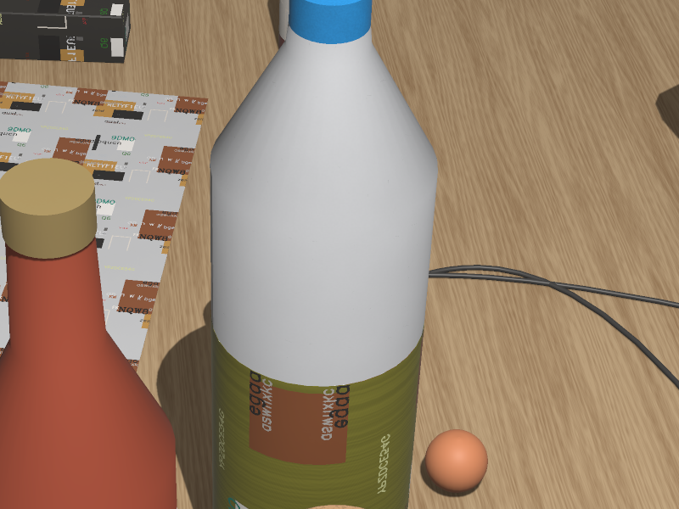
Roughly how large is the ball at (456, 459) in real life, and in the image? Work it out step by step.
Physical size ≈ 3.0 cm
Edge pixels: (456, 429), (456, 492)
Size in pixels = 492 − 429 = 63 px
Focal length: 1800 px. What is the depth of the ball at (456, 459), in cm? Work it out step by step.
Distance = focal length × physical size ÷ size in pixels = 1800 × 3.0 ÷ 63 = 85.7 cm
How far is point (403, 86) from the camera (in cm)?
115.7
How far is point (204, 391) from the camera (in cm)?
92.8
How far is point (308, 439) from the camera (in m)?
0.727
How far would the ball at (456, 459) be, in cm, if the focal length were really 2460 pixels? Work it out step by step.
Distance = focal length × physical size ÷ size in pixels = 2460 × 3.0 ÷ 63 = 117.1 cm
